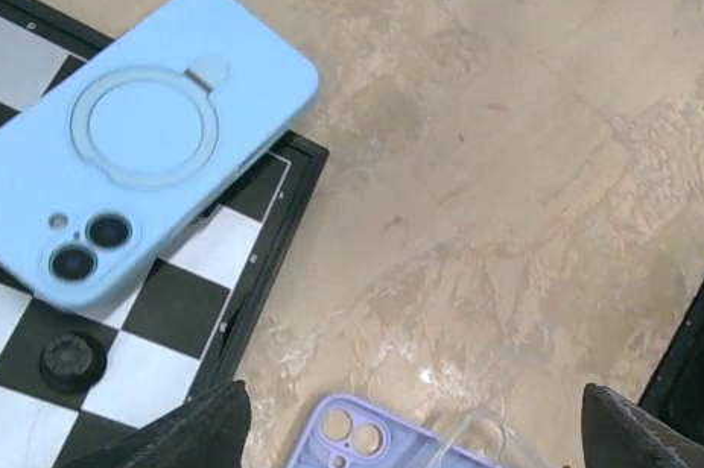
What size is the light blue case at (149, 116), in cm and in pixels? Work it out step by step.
True size ≈ 15.0 cm
Endpoints: (1, 265), (251, 15)
Size in pixels = sqrt((251 - 1)^2 + (265 - 15)^2) = 354 px
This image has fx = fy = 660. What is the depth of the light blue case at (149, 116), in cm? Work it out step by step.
Distance = focal length * true size / size in pixels = 660 * 15.0 / 354 = 28.0 cm
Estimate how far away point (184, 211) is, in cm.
26.5
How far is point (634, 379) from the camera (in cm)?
41.6
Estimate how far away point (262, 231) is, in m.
0.311
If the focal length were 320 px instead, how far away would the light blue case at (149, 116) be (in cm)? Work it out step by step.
Distance = focal length * true size / size in pixels = 320 * 15.0 / 354 = 13.6 cm
